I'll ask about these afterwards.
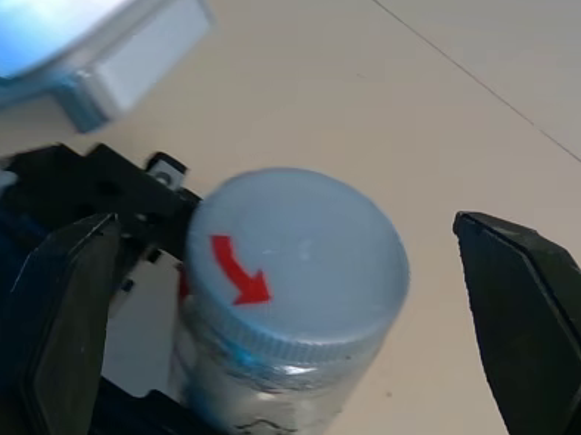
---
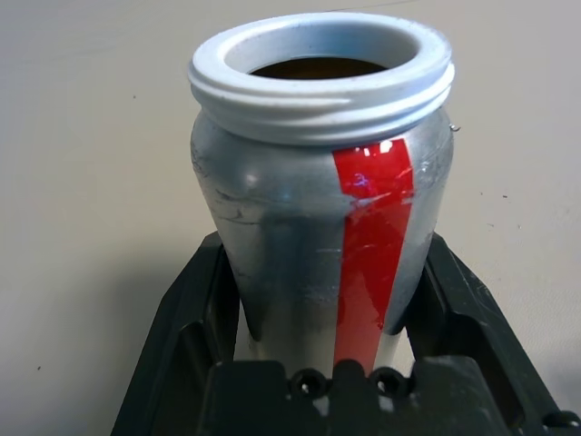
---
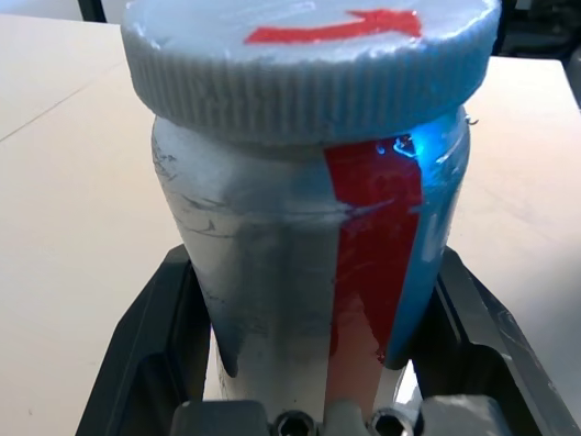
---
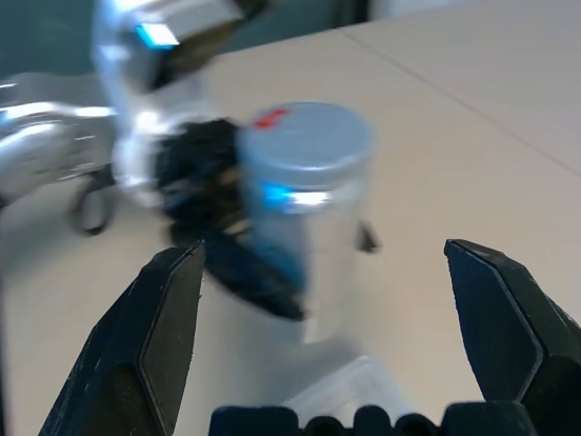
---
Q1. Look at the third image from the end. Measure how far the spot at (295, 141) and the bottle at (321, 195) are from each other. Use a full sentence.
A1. The vector from the spot at (295, 141) to the bottle at (321, 195) has a length of 10 millimetres.

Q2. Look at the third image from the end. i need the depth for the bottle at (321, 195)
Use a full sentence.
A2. The estimated depth of the bottle at (321, 195) from the camera is 60 millimetres.

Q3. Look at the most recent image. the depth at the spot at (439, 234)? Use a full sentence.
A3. The z-distance from the camera to the spot at (439, 234) is 423 millimetres.

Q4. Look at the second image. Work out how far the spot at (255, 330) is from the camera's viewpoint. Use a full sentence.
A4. The z-distance from the camera to the spot at (255, 330) is 95 millimetres.

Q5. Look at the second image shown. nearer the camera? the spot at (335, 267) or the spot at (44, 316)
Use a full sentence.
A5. Measured from the camera, the closer of the spot at (335, 267) and the spot at (44, 316) is the spot at (335, 267).

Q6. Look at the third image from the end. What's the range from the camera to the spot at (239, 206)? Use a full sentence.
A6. The distance from the camera to the spot at (239, 206) is 66 millimetres.

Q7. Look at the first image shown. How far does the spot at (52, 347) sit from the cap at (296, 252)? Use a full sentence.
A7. The cap at (296, 252) and the spot at (52, 347) are 64 millimetres apart.

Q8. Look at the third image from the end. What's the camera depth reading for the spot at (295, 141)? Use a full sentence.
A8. The camera is separated from the spot at (295, 141) by 58 millimetres.

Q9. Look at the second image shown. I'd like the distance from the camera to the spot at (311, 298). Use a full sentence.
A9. From where the picture was taken, the spot at (311, 298) is about 76 millimetres away.

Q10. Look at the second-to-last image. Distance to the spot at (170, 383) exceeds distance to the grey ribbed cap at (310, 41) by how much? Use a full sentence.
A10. Measured from the camera, the spot at (170, 383) sits behind the grey ribbed cap at (310, 41) by 26 millimetres.

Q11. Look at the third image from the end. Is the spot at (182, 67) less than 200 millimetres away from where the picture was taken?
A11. No

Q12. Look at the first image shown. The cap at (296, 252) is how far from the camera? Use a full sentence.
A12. The cap at (296, 252) sits 135 millimetres from the camera.

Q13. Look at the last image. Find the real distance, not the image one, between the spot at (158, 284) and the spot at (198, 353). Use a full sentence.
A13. The spot at (198, 353) lies at a distance from the spot at (158, 284) of about 256 millimetres.

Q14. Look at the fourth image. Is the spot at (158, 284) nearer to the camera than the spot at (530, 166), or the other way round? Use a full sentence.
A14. Out of the spot at (530, 166) and the spot at (158, 284), closest to the camera is the spot at (158, 284).

